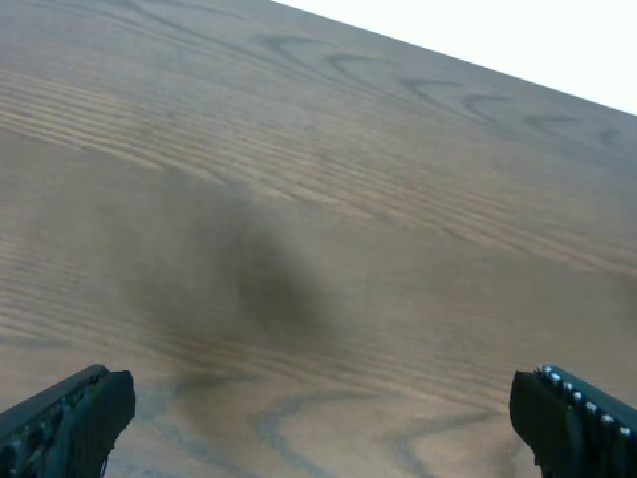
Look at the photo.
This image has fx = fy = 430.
Could you estimate how far pixel 376,395 is from the camera? I need it in centimetres. -> 36.4
Could you estimate how far pixel 16,229 is from the camera? I need it in centimetres. -> 36.1
Could you estimate how far pixel 132,302 is from the camera? I need it in centimetres. -> 35.4
Could you estimate how far pixel 401,272 is from the camera? I need it in centimetres. -> 43.3
Could you estimate how far pixel 601,56 is from the camera? I need it in centimetres. -> 64.6
Could you estimate how far pixel 207,61 is from the camera? I need it in centimetres. -> 52.3
Checking: how far is pixel 601,56 from pixel 132,302? I need it in centimetres. -> 73.3
